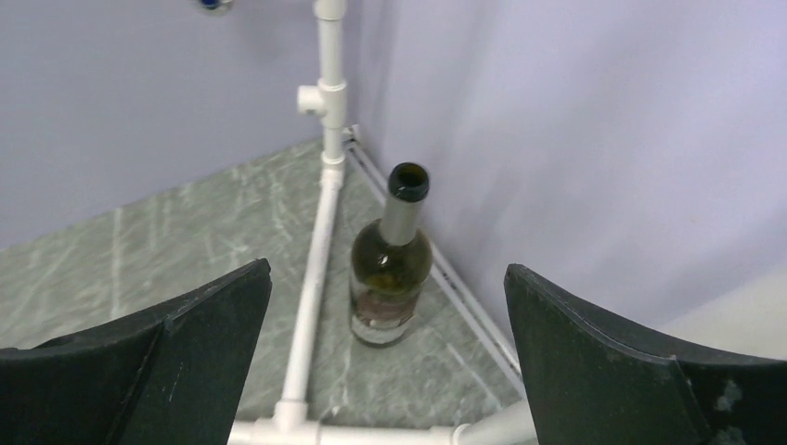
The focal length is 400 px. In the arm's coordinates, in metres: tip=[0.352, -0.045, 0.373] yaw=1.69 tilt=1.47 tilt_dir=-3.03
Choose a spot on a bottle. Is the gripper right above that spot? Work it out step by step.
Bottle: pixel (392, 250)
Where the gripper would land: (368, 418)
Error right in the image ~ 0.010 m
Error up in the image ~ 0.095 m
Image right, in the arm's axes = (cos(yaw), sin(yaw)) = (cos(1.69), sin(1.69)) = (-0.119, 0.993)
Image up, in the arm's axes = (-sin(yaw), cos(yaw)) = (-0.993, -0.119)
Move = error right * image right + error up * image up = 0.010 * (-0.119, 0.993) + 0.095 * (-0.993, -0.119) = (-0.096, -0.001) m
New position = tip + move = (0.352, -0.045) + (-0.096, -0.001) = (0.256, -0.046) m
Distance to move = sqrt((-0.096)**2 + (-0.001)**2) = 0.096 m
Lined up (within 0.02 m)? 0.096 >= 0.02, so no
